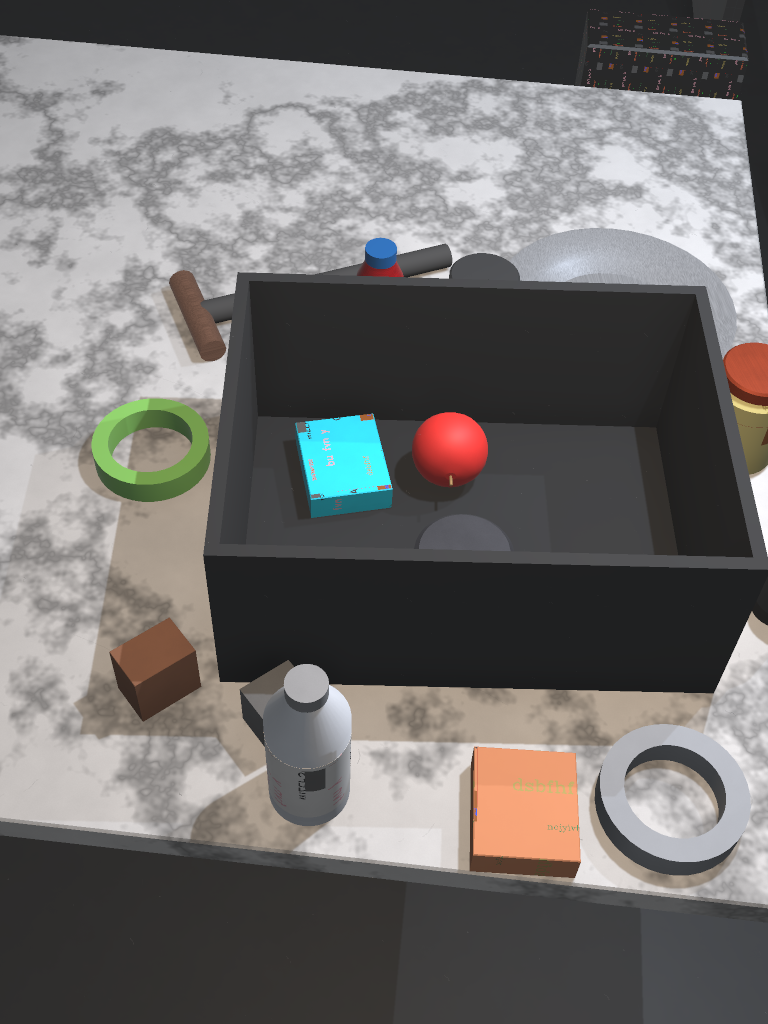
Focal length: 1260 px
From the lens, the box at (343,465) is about 112.3 cm away.
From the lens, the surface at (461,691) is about 101.6 cm away.
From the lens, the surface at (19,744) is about 97.4 cm away.
